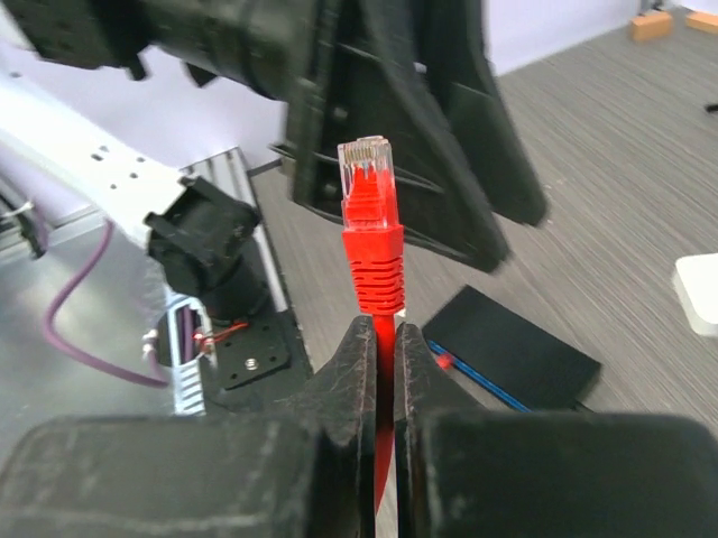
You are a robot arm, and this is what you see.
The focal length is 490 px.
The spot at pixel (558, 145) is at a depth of 579mm.
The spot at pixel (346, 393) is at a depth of 88mm.
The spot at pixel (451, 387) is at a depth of 91mm.
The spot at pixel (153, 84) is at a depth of 654mm.
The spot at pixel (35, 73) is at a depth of 604mm.
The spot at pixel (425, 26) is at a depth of 209mm.
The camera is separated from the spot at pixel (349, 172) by 115mm.
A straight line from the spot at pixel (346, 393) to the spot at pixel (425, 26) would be 179mm long.
